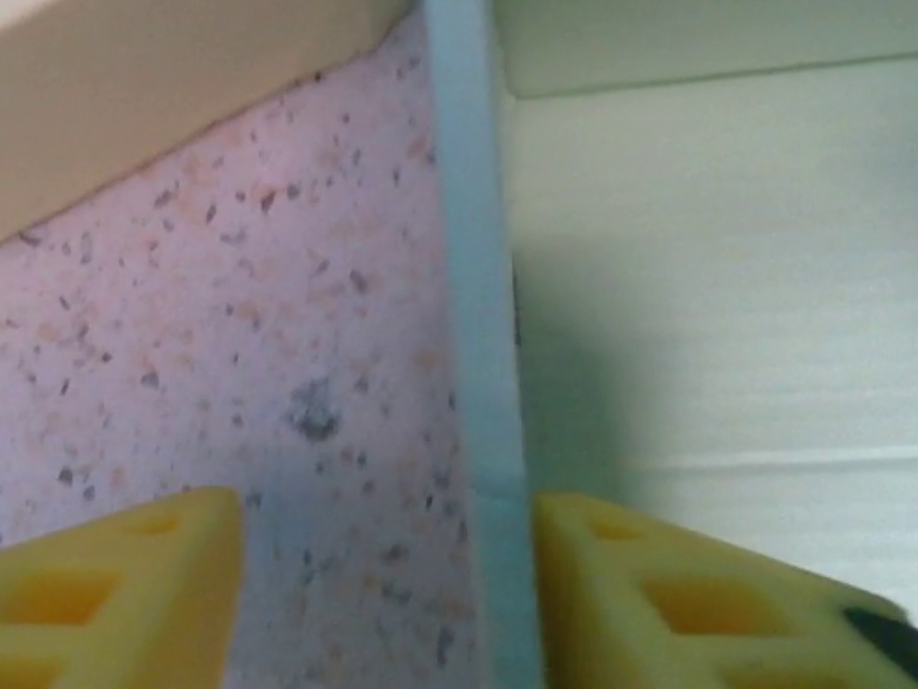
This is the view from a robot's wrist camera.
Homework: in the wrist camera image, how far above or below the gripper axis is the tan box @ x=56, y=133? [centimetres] Looks like 4.5 cm up.
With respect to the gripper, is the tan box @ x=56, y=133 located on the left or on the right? It's left for the tan box @ x=56, y=133.
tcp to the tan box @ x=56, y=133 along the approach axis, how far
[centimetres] 2.3 cm ahead.
